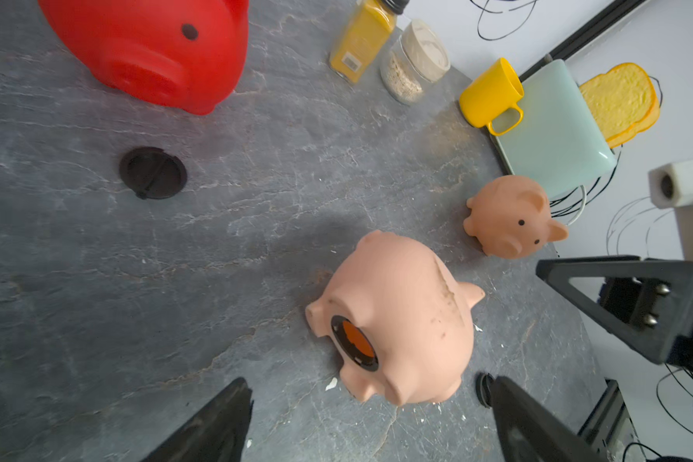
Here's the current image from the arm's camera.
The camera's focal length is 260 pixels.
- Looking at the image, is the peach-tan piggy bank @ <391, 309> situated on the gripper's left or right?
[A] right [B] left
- A
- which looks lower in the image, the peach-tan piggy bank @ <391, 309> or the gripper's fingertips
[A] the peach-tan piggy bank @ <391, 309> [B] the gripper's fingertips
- B
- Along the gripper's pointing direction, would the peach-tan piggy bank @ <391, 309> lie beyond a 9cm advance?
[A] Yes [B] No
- B
